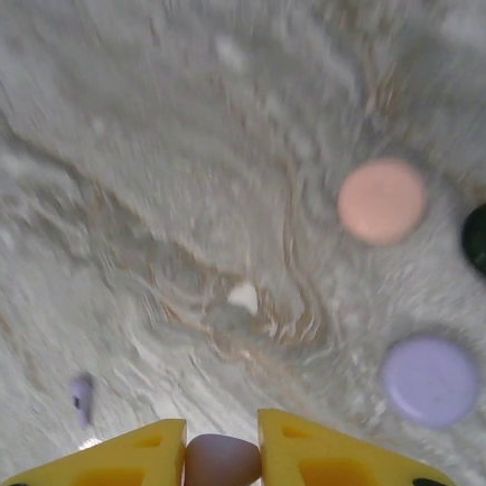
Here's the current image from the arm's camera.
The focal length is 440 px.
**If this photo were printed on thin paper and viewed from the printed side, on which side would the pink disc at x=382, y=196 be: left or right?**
right

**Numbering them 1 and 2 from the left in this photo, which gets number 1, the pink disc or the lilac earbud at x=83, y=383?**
the lilac earbud

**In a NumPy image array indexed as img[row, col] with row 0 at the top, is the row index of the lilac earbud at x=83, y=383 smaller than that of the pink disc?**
no

